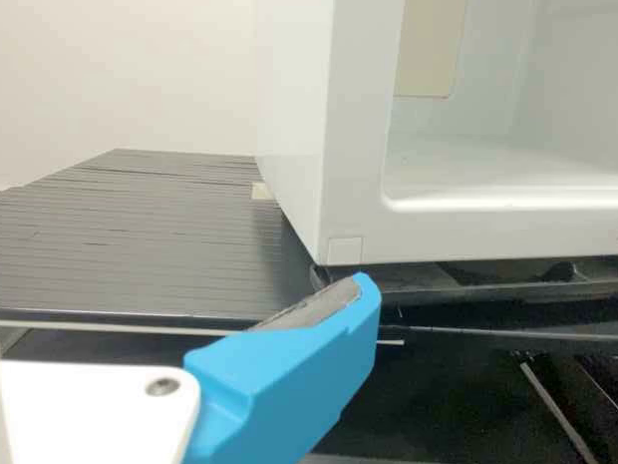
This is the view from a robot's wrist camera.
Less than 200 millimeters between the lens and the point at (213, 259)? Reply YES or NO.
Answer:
NO
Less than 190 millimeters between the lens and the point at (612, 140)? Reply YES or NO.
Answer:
NO
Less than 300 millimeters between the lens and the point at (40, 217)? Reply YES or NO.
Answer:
NO
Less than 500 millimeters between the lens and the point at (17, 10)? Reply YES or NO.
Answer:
NO
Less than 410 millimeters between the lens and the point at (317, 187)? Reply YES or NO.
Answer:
YES
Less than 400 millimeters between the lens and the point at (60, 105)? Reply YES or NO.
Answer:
NO
